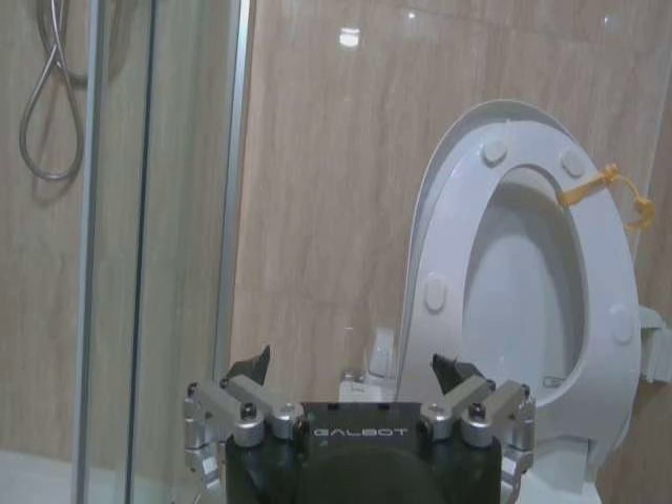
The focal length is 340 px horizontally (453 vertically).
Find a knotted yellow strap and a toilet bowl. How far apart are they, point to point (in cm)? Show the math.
Knotted yellow strap: at (568, 198), depth ≈ 56.3 cm
Toilet bowl: at (521, 289), depth ≈ 64.0 cm
Difference in the image plane ≈ 12.5 cm
Depth difference = 64.0 - 56.3 = 7.7 cm
Distance = √(difference in the image plane² + depth difference²) = √(12.5² + 7.7²) = 14.7 cm
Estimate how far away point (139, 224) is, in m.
0.45
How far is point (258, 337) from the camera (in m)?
0.87
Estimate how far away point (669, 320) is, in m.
0.79
